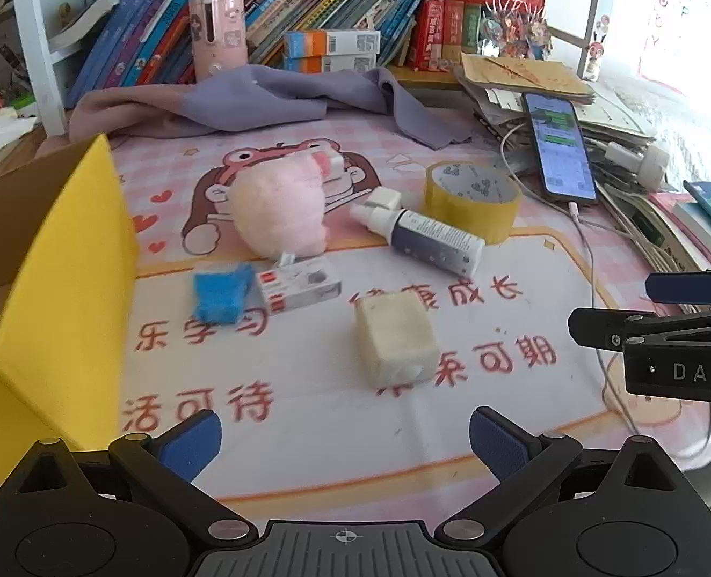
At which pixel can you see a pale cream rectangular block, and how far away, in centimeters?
(396,338), 23.3 centimeters

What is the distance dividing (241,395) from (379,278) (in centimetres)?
13.9

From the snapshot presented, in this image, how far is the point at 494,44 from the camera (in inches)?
22.34

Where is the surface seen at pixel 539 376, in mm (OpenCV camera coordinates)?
(128, 59, 251)

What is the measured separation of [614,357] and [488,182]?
20.8 cm

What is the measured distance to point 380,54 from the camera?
0.623 metres

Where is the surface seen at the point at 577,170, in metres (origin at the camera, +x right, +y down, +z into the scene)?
(0.260, -0.143, 0.405)

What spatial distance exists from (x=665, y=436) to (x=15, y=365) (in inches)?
15.18

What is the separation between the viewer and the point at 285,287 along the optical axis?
279 millimetres

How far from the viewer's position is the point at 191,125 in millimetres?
491

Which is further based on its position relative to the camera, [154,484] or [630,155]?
[630,155]

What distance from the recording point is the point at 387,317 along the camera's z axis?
0.244 meters

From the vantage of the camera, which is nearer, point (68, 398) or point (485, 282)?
point (68, 398)

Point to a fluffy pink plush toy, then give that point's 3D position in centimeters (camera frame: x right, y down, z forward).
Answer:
(278,217), at (-5.4, -5.1, 27.7)

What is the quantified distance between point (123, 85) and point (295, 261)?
0.552 meters

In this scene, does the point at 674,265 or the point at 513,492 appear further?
the point at 674,265

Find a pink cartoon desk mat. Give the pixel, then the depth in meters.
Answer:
(293, 461), 0.205 meters

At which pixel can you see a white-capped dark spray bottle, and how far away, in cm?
(427, 238), 30.6 cm

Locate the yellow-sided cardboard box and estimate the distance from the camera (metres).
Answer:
[62,289], 0.176 metres

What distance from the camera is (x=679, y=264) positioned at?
0.324m

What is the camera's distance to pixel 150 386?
9.14 inches

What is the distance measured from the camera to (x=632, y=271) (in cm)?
33.9
